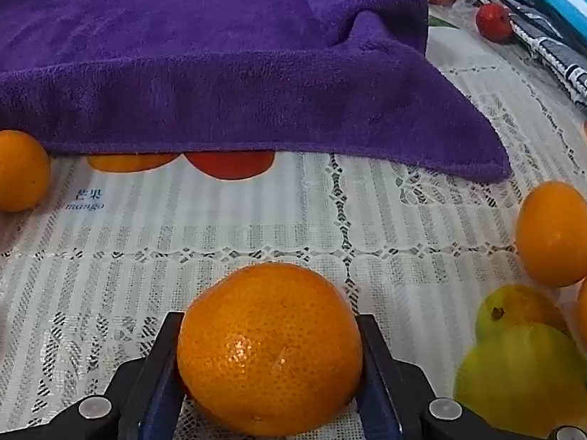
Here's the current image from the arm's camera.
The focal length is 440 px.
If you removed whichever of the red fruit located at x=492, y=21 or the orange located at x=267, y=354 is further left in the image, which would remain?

The red fruit

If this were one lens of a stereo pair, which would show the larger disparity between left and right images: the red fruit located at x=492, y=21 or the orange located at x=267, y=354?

The orange

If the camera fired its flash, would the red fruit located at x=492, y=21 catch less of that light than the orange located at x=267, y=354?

Yes

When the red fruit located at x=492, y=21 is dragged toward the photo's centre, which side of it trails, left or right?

Right

